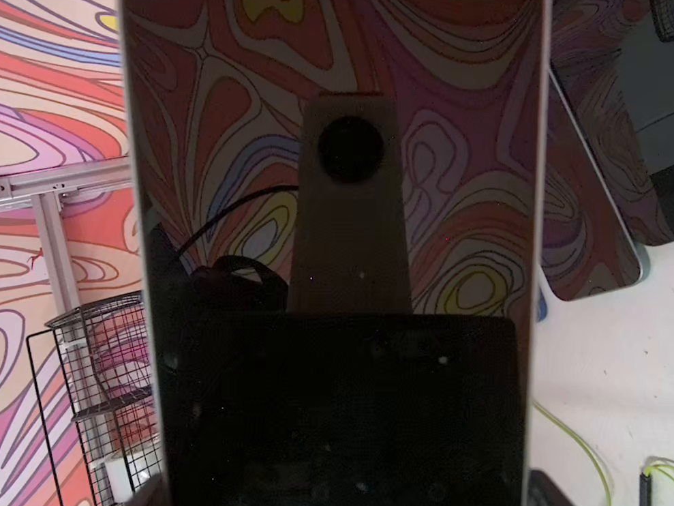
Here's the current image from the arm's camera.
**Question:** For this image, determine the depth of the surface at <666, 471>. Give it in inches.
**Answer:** 11.0

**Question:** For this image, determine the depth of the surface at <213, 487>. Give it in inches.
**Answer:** 3.5

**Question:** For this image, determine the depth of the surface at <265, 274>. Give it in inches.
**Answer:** 3.4

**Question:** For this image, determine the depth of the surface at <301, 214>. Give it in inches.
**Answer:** 3.3

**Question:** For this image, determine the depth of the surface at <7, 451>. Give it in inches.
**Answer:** 24.4

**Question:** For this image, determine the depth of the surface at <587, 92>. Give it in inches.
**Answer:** 10.2

